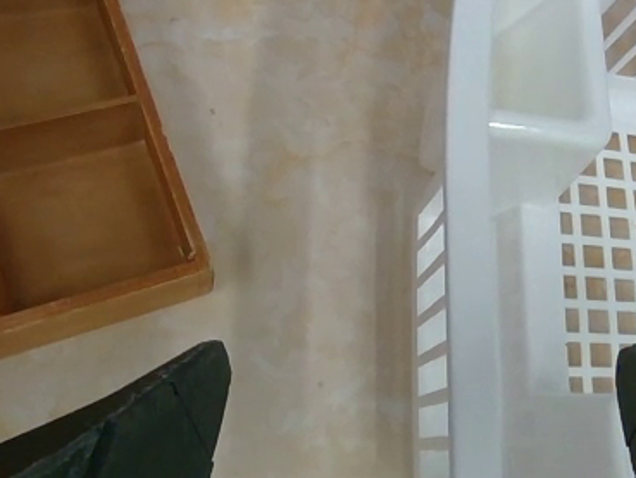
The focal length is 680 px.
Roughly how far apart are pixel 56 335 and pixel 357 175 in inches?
6.86

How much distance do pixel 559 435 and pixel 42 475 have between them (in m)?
0.319

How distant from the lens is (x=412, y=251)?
0.379m

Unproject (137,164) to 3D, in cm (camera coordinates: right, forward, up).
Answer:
(-9.1, 36.2, 3.7)

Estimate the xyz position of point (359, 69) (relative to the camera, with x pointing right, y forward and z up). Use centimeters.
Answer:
(2.5, 40.6, 10.0)

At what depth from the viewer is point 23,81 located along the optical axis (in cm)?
36.7

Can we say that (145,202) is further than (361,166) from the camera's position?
No

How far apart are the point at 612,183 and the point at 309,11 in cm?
21.3

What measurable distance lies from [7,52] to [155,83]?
71 mm

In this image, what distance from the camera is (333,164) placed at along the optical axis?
1.266ft

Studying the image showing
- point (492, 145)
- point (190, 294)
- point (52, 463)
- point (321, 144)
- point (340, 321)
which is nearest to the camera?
point (52, 463)

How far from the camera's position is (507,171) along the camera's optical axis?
0.324 metres

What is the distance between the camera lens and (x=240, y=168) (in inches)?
14.80

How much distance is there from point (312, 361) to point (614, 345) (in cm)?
17.6

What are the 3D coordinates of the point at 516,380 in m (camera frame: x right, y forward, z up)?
(0.107, 0.352, -0.077)

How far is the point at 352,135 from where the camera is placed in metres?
0.393

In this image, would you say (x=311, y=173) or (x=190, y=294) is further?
(x=311, y=173)

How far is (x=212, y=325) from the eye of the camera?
350 mm

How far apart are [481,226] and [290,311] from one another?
154mm

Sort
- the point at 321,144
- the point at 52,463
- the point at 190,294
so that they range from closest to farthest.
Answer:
1. the point at 52,463
2. the point at 190,294
3. the point at 321,144

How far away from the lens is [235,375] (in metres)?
0.345

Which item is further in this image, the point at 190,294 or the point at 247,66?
the point at 247,66

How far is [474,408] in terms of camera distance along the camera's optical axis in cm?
21.0
